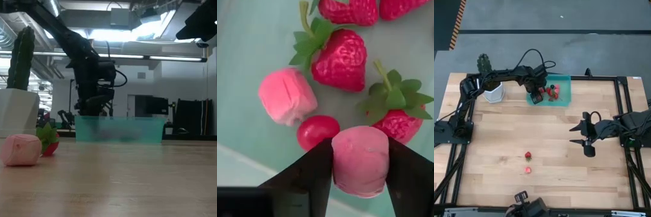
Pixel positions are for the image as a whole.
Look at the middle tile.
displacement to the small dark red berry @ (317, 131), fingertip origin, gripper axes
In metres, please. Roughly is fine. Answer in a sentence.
The hand-frame displacement from the fingertips to the small dark red berry @ (317, 131) is 0.02 metres to the left, 0.01 metres up and 0.01 metres forward.

